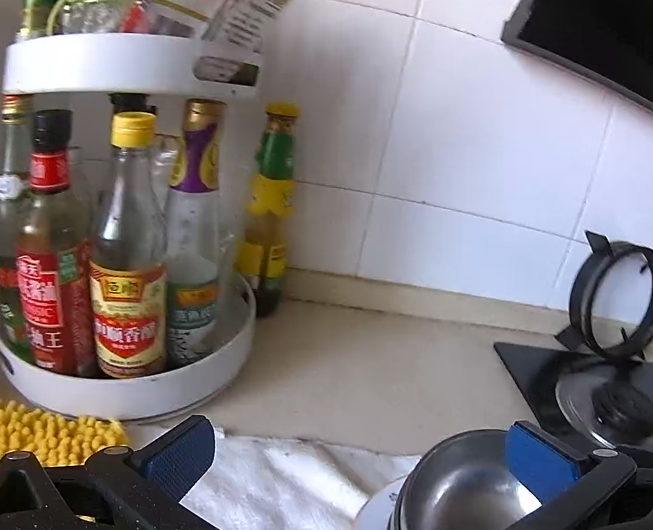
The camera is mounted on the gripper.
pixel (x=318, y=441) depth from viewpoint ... 0.387m
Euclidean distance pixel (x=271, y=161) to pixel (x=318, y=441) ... 0.306m
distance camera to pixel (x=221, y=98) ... 0.333m
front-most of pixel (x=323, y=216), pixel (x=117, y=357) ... pixel (x=117, y=357)
